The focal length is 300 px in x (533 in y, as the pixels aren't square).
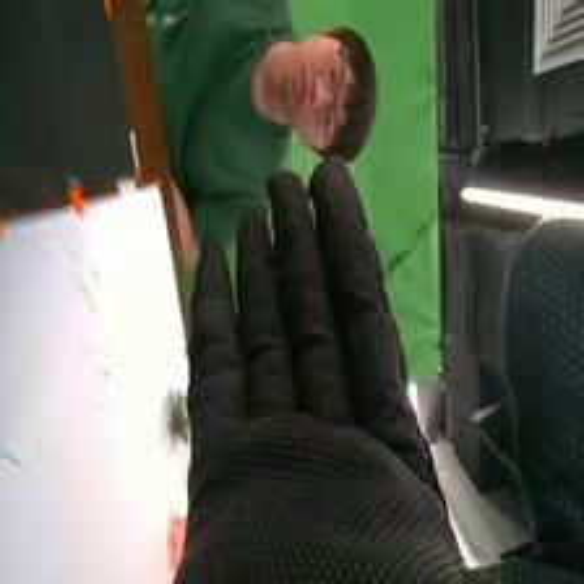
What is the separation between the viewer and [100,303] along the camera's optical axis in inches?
10.38

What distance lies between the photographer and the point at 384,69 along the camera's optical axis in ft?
4.708

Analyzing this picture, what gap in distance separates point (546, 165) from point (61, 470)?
2.881 meters

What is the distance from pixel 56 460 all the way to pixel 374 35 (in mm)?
1516

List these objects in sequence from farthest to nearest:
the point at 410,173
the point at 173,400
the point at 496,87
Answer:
the point at 496,87
the point at 410,173
the point at 173,400

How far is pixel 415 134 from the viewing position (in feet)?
4.971

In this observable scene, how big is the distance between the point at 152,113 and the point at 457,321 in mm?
3310

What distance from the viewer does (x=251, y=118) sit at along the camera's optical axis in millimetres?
757

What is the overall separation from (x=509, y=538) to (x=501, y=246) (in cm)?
151.2

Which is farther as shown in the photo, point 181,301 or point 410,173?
point 410,173

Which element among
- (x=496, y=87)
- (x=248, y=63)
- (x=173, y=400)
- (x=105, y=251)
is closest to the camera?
(x=105, y=251)

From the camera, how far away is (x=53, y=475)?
0.637 feet

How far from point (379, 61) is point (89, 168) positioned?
1.416 m

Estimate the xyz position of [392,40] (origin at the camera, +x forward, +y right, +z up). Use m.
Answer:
(1.418, 0.472, 0.680)

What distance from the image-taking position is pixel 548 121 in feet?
6.969

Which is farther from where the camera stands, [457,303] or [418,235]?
[457,303]

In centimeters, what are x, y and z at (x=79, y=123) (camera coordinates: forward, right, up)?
(26.5, -19.6, 8.5)

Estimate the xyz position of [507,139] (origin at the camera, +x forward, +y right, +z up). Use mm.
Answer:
(2408, 1752, 699)

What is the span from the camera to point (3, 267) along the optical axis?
0.176 metres

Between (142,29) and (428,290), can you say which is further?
(428,290)

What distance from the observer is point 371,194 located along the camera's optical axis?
151.5cm

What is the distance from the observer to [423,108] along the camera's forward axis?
59.07 inches

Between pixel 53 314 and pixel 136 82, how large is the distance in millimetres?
269
